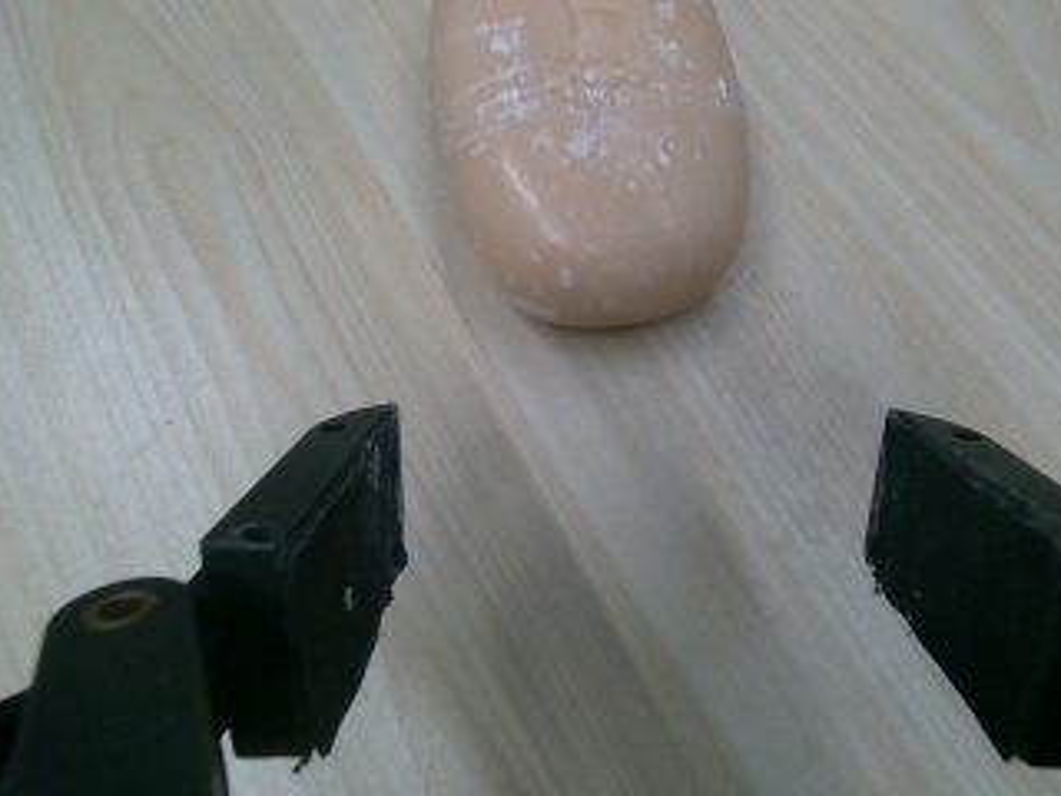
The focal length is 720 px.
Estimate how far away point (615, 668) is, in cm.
12.9
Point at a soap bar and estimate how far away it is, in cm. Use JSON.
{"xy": [585, 150], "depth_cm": 12.3}
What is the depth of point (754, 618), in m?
0.132
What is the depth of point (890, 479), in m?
0.093
